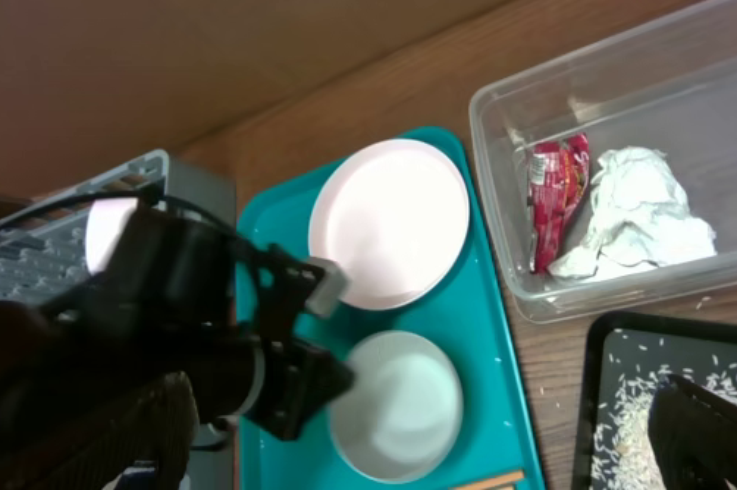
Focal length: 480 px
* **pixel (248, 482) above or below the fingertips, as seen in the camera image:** Below.
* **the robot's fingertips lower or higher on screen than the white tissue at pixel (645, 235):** Lower.
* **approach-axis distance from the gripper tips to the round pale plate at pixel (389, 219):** 16 inches.
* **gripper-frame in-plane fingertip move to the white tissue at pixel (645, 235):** Right: 7 inches, down: 4 inches.
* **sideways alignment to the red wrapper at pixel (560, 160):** Right: 5 inches.
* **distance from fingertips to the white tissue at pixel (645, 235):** 14 inches.
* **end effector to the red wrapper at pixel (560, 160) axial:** 14 inches.
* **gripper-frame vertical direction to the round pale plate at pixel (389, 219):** Down.
